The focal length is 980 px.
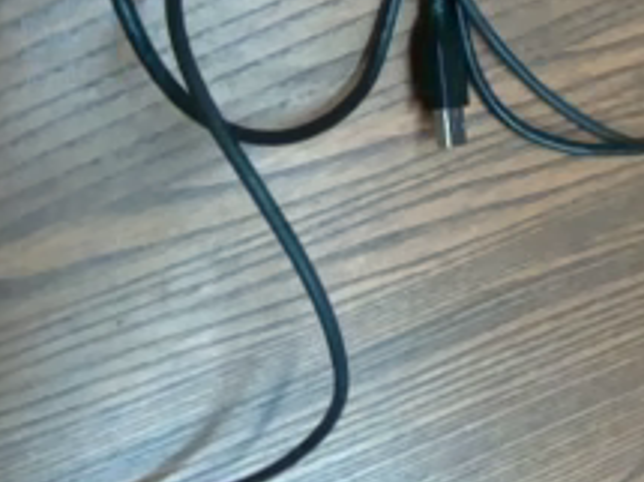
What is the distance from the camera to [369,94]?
12.01 inches

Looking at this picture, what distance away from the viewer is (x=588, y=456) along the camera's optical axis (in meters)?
0.361

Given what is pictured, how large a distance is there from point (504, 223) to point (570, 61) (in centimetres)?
5.9

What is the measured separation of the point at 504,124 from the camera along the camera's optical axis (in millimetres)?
321

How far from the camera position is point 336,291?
0.317 metres

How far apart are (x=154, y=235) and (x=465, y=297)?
10.7cm

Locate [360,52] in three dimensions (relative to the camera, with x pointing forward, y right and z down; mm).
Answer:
(301, 13, -58)

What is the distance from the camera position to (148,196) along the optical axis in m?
0.293

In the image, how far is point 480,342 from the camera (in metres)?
0.336

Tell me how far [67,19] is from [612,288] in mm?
205

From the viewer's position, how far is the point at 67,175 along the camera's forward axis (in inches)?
11.23

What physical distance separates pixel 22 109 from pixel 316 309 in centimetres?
10.7

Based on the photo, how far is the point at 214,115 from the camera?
0.948 feet

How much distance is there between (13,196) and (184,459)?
9.8 cm

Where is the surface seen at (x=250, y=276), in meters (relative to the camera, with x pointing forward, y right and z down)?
(0.307, -0.022, 0.011)

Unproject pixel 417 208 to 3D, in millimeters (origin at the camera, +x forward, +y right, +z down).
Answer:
(318, 32, -11)

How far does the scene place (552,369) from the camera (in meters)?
0.347

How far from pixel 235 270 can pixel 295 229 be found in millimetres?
23

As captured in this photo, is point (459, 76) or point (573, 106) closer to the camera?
point (459, 76)
